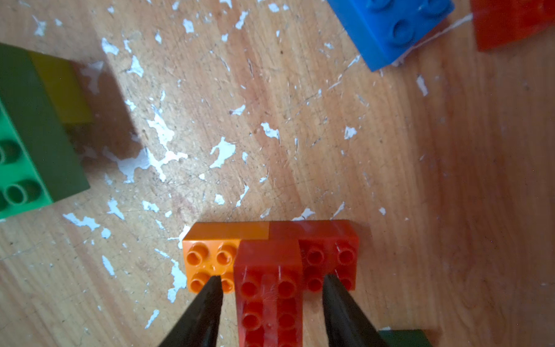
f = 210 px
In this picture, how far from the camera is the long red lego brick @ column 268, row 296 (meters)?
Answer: about 0.097 m
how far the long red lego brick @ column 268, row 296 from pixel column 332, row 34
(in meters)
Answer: about 0.126 m
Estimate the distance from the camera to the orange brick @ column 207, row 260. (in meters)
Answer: about 0.115 m
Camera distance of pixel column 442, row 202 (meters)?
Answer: about 0.130 m
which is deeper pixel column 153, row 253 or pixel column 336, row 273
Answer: pixel column 153, row 253
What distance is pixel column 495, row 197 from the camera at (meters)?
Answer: about 0.129 m
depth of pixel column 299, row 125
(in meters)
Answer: about 0.119 m
